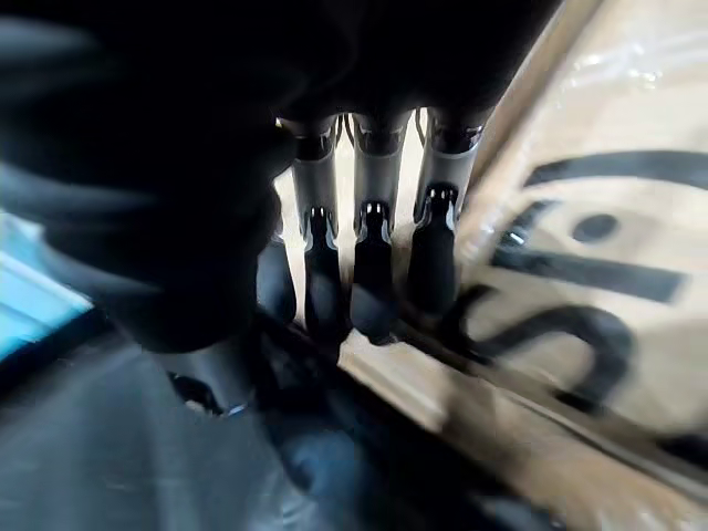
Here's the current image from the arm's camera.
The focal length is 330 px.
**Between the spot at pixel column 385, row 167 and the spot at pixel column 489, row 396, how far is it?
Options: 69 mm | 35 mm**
69 mm

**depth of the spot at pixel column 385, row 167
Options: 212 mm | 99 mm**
99 mm

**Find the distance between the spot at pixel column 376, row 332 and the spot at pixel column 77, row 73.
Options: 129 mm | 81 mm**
81 mm

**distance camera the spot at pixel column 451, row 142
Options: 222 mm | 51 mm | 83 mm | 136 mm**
83 mm

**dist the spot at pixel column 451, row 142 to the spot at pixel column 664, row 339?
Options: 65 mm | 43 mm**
65 mm

